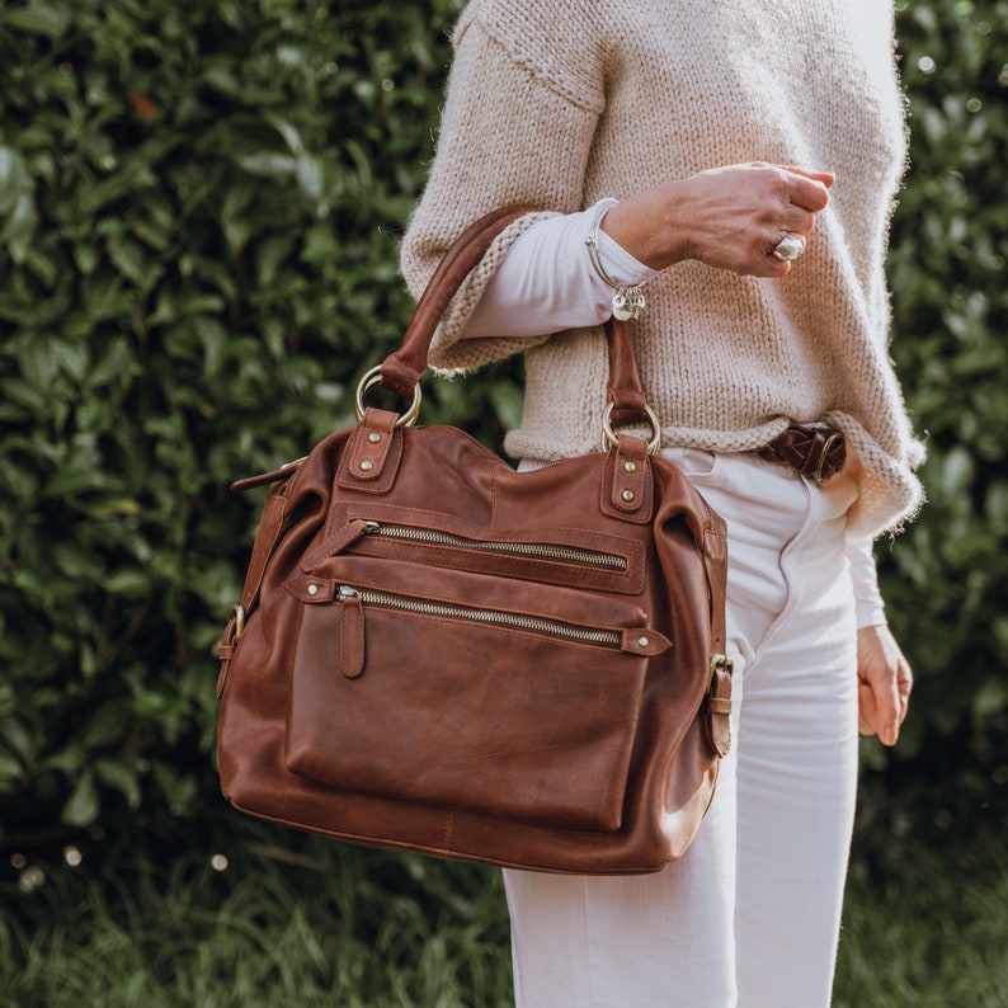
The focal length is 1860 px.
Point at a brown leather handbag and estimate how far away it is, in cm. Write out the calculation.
Pixel: (483, 635)
Opposite edges: (239, 483), (716, 767)
Size in pixels = sqrt((716 - 239)^2 + (767 - 483)^2) = 555 px
Real size: about 40.3 cm
Depth = focal length * real size / size in pixels = 1860 * 40.3 / 555 = 135.1 cm
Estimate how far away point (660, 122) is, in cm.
146.2
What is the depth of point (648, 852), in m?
1.306
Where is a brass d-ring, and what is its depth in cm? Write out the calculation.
Pixel: (371, 384)
Opposite edges: (357, 386), (419, 413)
Size in pixels = sqrt((419 - 357)^2 + (413 - 386)^2) = 68 px
Real size: about 5.3 cm
Depth = focal length * real size / size in pixels = 1860 * 5.3 / 68 = 145.0 cm
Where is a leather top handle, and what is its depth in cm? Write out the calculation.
Pixel: (448, 287)
Opposite edges: (423, 295), (639, 373)
Size in pixels = sqrt((639 - 423)^2 + (373 - 295)^2) = 230 px
Real size: about 17.9 cm
Depth = focal length * real size / size in pixels = 1860 * 17.9 / 230 = 144.8 cm
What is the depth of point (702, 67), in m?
1.456
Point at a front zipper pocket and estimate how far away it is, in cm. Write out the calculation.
Pixel: (469, 701)
Opposite edges: (293, 674), (636, 724)
Size in pixels = sqrt((636 - 293)^2 + (724 - 674)^2) = 347 px
Real size: about 24.8 cm
Depth = focal length * real size / size in pixels = 1860 * 24.8 / 347 = 132.9 cm
